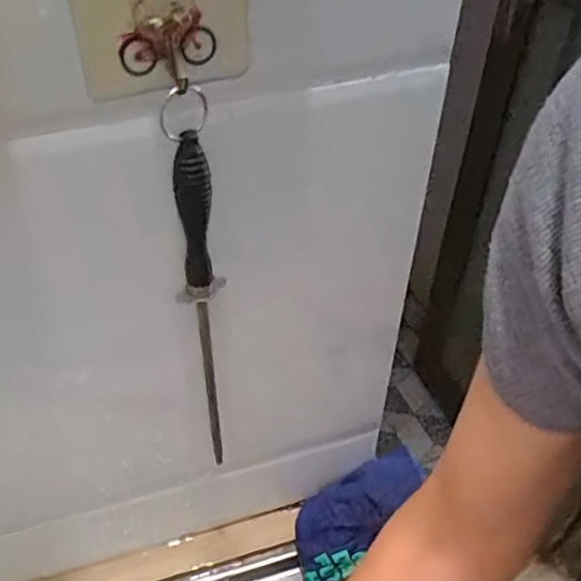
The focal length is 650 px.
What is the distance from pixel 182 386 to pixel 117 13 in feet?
0.773

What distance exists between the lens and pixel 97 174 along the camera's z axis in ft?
1.036

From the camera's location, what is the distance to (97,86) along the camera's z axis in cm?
29.0

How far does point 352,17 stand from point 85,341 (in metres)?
0.224

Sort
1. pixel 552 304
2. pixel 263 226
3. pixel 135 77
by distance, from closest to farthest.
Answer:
pixel 552 304 → pixel 135 77 → pixel 263 226

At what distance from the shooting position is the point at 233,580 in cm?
53.6

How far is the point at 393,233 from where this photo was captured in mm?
414

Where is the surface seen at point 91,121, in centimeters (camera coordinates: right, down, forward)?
(-9.2, -7.7, 30.3)

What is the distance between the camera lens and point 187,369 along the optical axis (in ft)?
1.383

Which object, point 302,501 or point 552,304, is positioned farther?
point 302,501

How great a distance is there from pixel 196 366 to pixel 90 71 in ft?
0.660

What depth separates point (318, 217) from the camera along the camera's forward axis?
0.387 metres

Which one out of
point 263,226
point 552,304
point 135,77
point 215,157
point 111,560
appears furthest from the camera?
point 111,560

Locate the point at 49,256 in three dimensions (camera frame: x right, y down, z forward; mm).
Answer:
(-125, -18, 332)

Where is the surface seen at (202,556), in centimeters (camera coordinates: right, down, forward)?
(-7.6, 23.0, 54.0)

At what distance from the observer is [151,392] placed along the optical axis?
0.425 m

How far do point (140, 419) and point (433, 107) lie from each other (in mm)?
267

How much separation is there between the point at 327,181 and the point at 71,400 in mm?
210

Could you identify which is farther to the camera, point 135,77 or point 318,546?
point 318,546

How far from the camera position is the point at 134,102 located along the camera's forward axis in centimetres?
30.5

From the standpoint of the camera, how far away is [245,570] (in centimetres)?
54.1

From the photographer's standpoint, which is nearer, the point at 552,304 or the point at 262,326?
the point at 552,304

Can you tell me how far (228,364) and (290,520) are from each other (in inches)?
8.27
